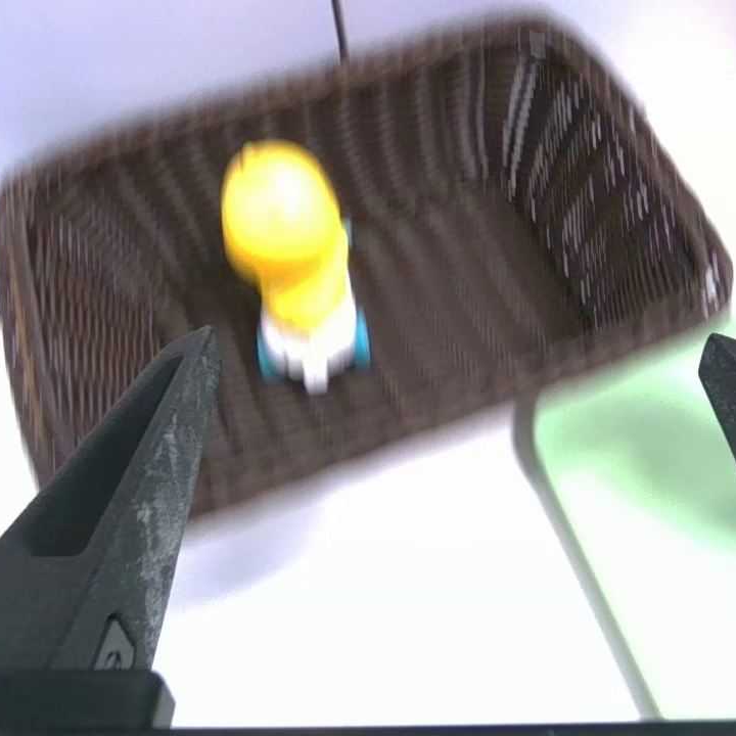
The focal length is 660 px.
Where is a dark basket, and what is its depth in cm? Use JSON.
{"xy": [540, 259], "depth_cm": 38.6}
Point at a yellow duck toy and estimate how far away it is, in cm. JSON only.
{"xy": [285, 226], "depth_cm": 27.1}
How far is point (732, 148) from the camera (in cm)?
42.9
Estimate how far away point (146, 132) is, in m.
0.32
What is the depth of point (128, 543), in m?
0.08
